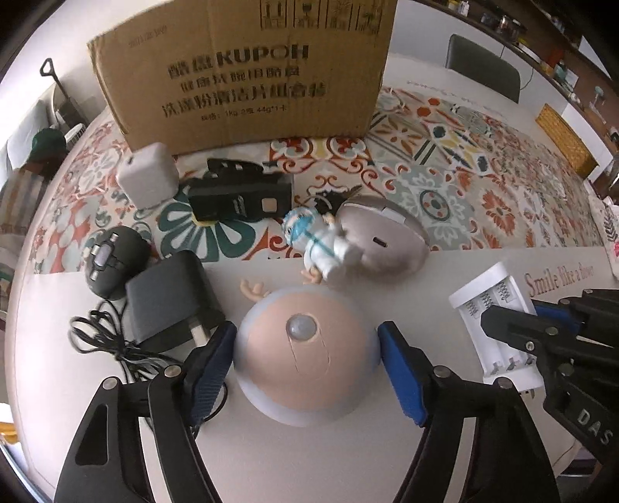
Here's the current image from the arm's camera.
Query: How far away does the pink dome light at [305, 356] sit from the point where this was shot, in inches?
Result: 3.7 in
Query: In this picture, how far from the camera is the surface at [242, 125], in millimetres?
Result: 170 mm
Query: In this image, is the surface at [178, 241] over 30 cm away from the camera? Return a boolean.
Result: false
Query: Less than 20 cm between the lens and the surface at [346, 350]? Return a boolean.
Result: true
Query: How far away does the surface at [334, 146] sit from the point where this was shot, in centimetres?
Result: 20.3 cm
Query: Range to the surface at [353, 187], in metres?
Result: 0.179 m
